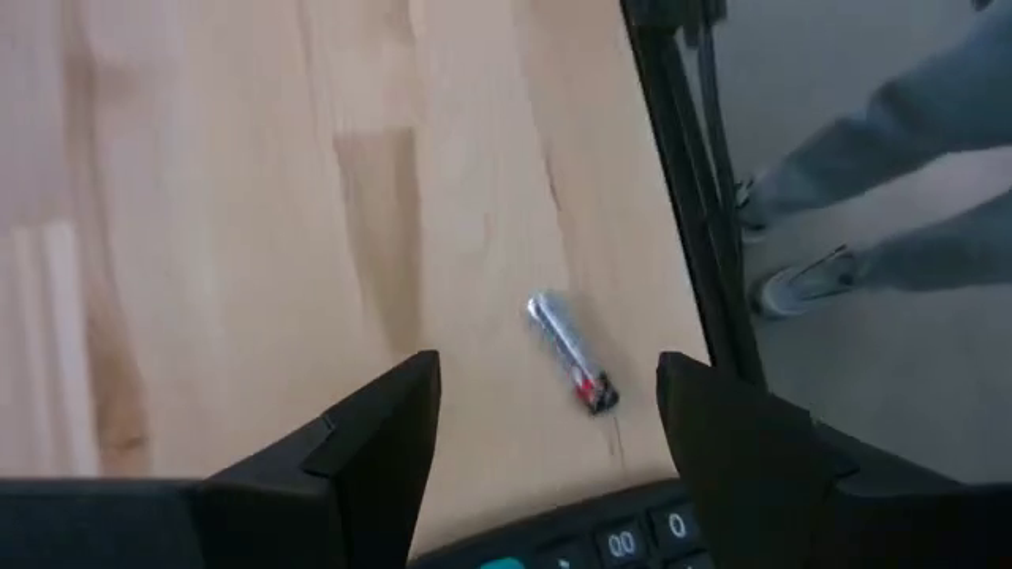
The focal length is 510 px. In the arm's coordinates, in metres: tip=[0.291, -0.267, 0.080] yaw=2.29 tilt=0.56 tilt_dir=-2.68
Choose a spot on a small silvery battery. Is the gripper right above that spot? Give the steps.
Small silvery battery: at (571, 351)
Where the gripper would land: (499, 381)
Offset right in the picture: about 0.028 m
Offset up in the picture: about 0.012 m
Picture right, in the arm's axes = (cos(yaw), sin(yaw)) = (cos(2.29), sin(2.29)) = (-0.659, 0.752)
Picture up, in the arm's axes = (-sin(yaw), cos(yaw)) = (-0.752, -0.659)
Move = offset right * picture right + offset up * picture up = 0.028 * (-0.659, 0.752) + 0.012 * (-0.752, -0.659) = (-0.027, 0.013) m
Target = tip + move = (0.291, -0.267) + (-0.027, 0.013) = (0.264, -0.254) m
Length of the move = sqrt((-0.027)^2 + 0.013^2) = 0.030 m
Lined up (within 0.02 m)? 0.030 >= 0.02, so no
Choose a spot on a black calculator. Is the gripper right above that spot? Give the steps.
Black calculator: at (634, 544)
Where the gripper would land: (499, 381)
Offset right in the picture: about 0.048 m
Offset up in the picture: about -0.058 m
Picture right, in the arm's axes = (cos(yaw), sin(yaw)) = (cos(2.29), sin(2.29)) = (-0.659, 0.752)
Picture up, in the arm's axes = (-sin(yaw), cos(yaw)) = (-0.752, -0.659)
Move = offset right * picture right + offset up * picture up = 0.048 * (-0.659, 0.752) + (-0.058) * (-0.752, -0.659) = (0.012, 0.074) m
Target = tip + move = (0.291, -0.267) + (0.012, 0.074) = (0.303, -0.193) m
Length of the move = sqrt(0.012^2 + 0.074^2) = 0.075 m
Lined up (within 0.02 m)? 0.075 >= 0.02, so no
